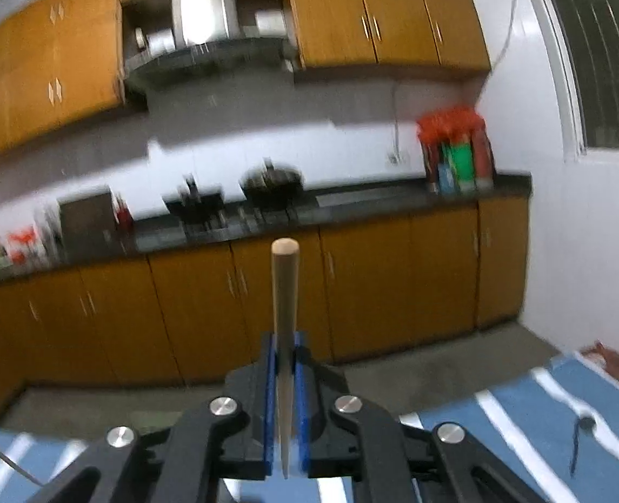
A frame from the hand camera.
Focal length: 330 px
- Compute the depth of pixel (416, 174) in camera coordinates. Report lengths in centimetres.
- About 198.0 cm
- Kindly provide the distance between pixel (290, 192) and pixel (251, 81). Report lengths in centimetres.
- About 77.1 cm
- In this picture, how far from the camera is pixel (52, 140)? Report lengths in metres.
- About 1.529 m
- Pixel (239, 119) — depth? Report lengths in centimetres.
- About 178.6 cm
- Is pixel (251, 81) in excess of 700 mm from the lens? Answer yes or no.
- Yes
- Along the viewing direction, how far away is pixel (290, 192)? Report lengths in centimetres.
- About 158.6 cm
